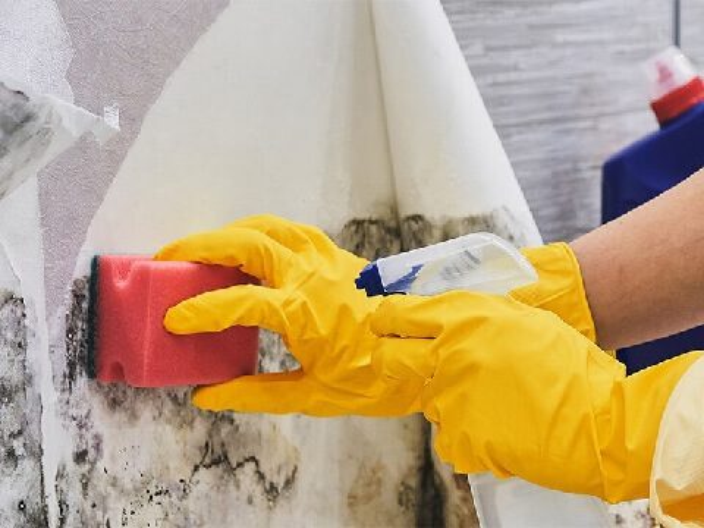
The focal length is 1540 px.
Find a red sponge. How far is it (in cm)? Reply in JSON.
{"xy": [145, 332], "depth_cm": 89.7}
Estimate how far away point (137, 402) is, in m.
0.95
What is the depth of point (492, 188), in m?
1.06
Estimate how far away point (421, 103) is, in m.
1.06
